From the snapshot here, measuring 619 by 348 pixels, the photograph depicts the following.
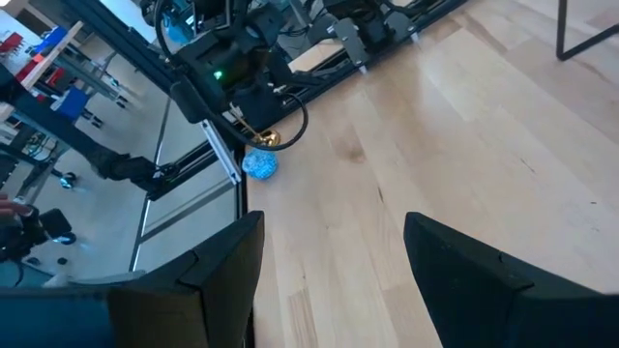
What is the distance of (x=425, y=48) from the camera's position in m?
0.546

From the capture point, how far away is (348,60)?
0.616 metres

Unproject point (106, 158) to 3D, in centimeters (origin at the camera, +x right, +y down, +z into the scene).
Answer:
(-43.1, -2.9, 66.8)

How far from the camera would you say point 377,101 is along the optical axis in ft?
1.775

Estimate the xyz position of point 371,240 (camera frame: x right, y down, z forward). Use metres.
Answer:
(0.083, 0.089, 0.405)

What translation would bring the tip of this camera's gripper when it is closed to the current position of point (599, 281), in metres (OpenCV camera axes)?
(0.240, 0.077, 0.159)

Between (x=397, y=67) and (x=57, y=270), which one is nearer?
(x=397, y=67)

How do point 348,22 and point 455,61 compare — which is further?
point 348,22

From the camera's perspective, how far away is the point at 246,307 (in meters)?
0.087

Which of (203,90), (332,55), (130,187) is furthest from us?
(130,187)

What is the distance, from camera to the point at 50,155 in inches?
137.87

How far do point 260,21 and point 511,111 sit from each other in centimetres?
33.2

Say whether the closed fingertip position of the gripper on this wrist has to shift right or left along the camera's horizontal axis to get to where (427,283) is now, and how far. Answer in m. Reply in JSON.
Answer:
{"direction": "right", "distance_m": 0.024}

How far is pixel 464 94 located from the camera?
0.448 m

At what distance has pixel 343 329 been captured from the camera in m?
0.363

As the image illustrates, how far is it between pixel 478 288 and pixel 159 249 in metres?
2.359

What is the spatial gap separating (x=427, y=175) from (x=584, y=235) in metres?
0.168

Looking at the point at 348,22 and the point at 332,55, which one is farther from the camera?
the point at 332,55

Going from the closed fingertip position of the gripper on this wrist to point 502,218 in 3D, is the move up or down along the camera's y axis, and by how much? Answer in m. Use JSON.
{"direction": "down", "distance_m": 0.033}

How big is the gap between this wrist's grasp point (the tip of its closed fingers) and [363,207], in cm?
33.8

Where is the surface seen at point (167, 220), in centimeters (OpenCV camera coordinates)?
(-101.8, 35.9, 226.9)

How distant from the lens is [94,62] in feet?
14.737

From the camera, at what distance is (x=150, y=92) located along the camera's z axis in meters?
4.287

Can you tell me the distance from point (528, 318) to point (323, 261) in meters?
0.385

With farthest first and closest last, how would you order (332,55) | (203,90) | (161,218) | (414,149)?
(161,218) > (332,55) > (414,149) > (203,90)

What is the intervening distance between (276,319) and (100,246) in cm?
279.6
